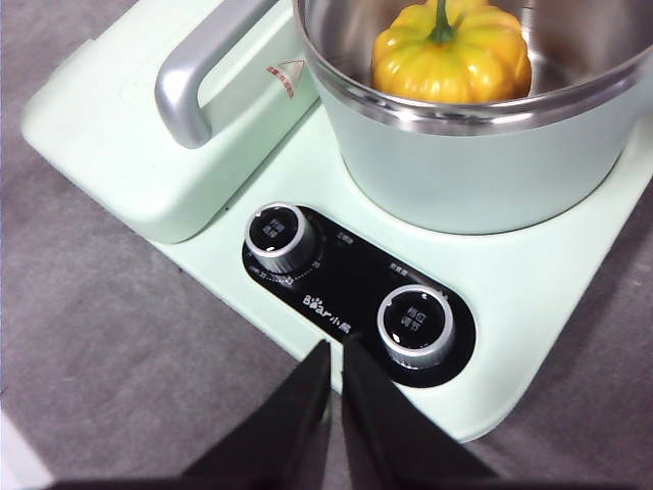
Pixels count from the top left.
> Using screen coordinates where y increases downward, is the dy needed to move a cursor from the knob seen at (413, 316) to the steel handle seen at (189, 63) positive or negative?
[A] negative
[B] positive
A
> Shifting the knob seen at (413, 316) which way, right or left in the camera view, would widen the horizontal gap between it and the steel handle seen at (189, 63)?
[A] left
[B] right
B
> In a top-to-bottom list of what's in the photo, would the knob seen at (413, 316) be placed after the steel handle seen at (189, 63)?
[A] no
[B] yes
B
> If the steel handle seen at (189, 63) and the knob seen at (413, 316) were packed in a box in reverse order from how the photo shows them, which side would the knob seen at (413, 316) be on, right or left?
[A] left
[B] right
A
